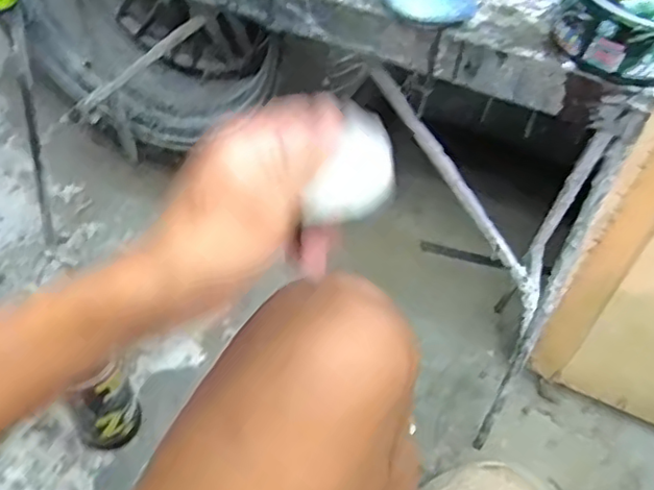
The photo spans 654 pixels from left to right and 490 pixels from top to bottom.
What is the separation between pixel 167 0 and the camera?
1.06 metres

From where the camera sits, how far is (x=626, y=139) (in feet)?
1.75

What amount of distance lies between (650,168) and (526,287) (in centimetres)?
20.1

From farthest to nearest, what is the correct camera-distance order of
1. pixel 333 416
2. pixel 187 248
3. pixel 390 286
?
pixel 390 286, pixel 333 416, pixel 187 248

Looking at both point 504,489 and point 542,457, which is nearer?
point 504,489

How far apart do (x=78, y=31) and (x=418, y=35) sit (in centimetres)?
72.7

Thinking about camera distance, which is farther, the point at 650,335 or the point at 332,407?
the point at 650,335

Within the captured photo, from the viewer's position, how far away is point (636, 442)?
0.88 metres

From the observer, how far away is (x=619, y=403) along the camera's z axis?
2.904 ft

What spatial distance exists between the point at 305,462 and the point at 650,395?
0.68m

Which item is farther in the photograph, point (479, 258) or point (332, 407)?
point (479, 258)

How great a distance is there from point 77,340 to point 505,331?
77.4cm

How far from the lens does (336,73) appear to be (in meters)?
0.85

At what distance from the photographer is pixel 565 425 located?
2.928ft

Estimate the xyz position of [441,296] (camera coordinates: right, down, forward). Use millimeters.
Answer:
(181, 81, 1000)

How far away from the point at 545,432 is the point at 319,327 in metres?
0.64

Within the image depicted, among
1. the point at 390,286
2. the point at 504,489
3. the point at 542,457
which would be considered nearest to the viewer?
the point at 504,489

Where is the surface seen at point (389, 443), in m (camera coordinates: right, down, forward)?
(0.040, 0.128, 0.411)

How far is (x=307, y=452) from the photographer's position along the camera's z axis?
1.138 feet

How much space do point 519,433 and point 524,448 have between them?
2.3 cm

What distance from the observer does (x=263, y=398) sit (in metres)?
0.35

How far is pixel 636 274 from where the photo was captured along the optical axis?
744 mm

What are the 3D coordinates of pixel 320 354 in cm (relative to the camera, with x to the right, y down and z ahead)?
(-0.4, 6.1, 35.3)
